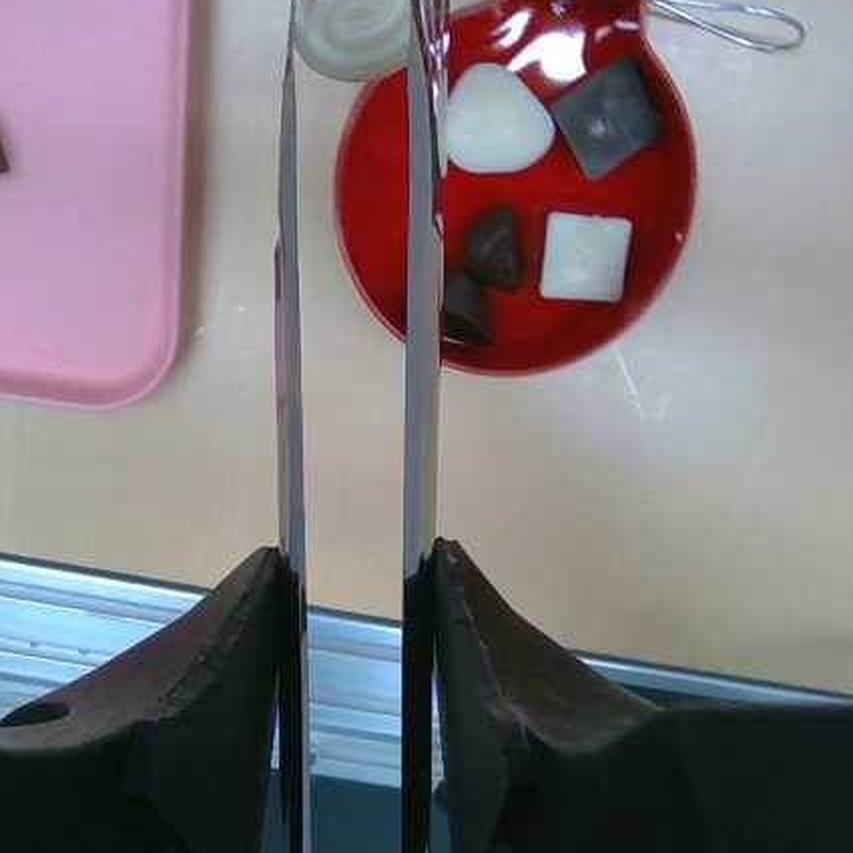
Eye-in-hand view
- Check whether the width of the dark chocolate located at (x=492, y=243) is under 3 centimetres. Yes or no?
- yes
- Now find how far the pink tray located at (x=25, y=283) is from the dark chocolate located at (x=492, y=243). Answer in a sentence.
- That's roughly 16.6 centimetres.
